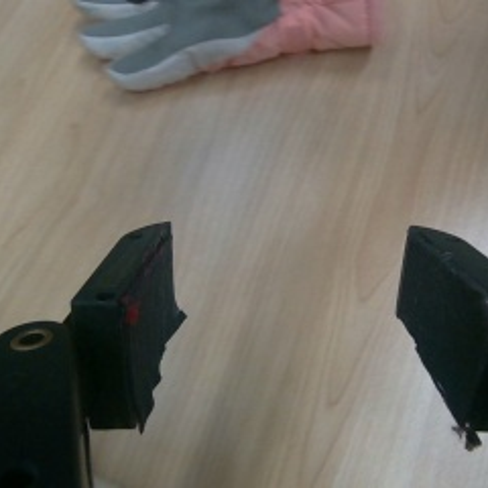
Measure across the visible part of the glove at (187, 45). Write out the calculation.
Actual span ≈ 19.2 cm
Edges: (86, 45), (369, 45)
Apparent span = 369 − 86 = 283 px
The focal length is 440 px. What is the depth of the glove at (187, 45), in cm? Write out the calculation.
Depth = focal length × actual span ÷ apparent span = 440 × 19.2 ÷ 283 = 29.9 cm
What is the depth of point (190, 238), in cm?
27.0
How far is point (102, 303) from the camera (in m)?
0.07
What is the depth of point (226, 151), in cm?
28.8
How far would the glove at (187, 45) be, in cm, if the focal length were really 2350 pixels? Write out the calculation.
Depth = focal length × actual span ÷ apparent span = 2350 × 19.2 ÷ 283 = 159.4 cm
